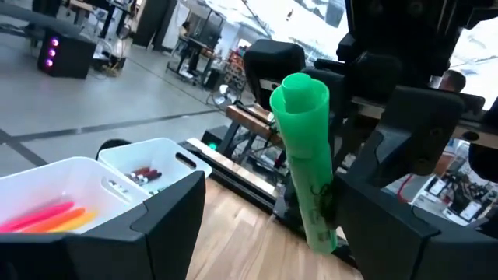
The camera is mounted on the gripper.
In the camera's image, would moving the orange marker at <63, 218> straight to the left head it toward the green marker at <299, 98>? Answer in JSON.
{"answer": "no"}
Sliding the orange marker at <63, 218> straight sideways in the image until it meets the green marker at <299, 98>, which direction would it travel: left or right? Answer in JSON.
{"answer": "right"}
